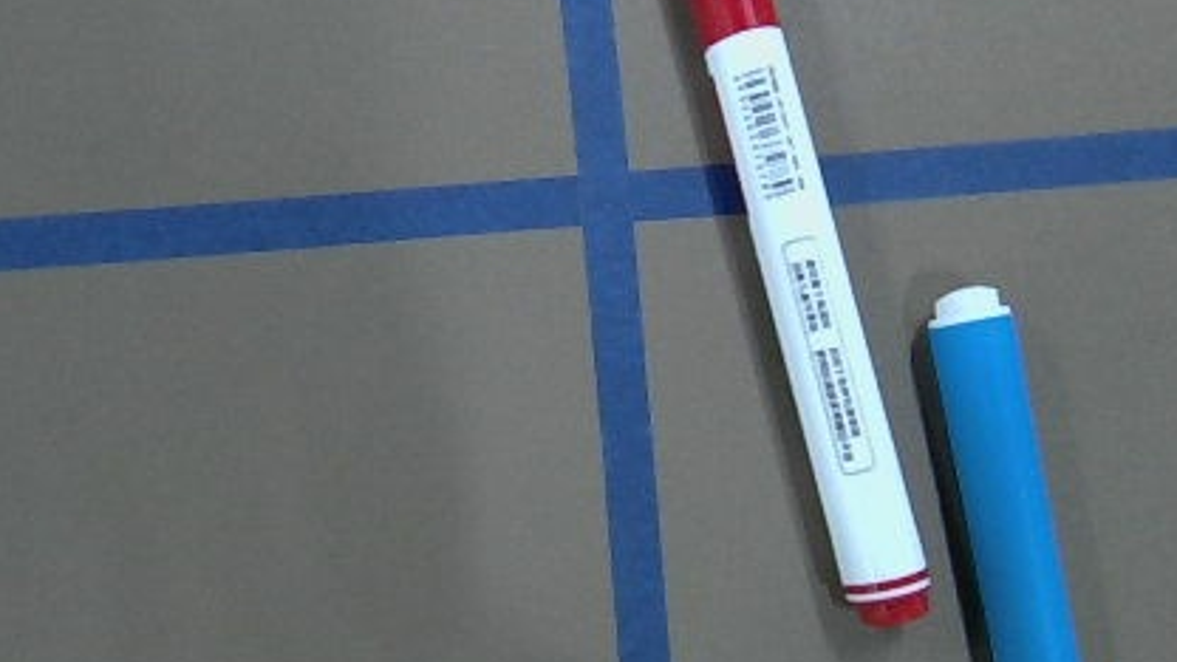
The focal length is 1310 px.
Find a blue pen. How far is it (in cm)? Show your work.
Location: (991, 434)
Edge pixels: (993, 655), (1073, 639)
Apparent size = √((1073 − 993)² + (655 − 639)²) = 82 px
Actual size ≈ 1.4 cm
Distance = focal length × actual size / apparent size = 1310 × 1.4 / 82 = 22.4 cm
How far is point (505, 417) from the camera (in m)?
0.250
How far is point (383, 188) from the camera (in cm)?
25.1
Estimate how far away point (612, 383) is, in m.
0.251
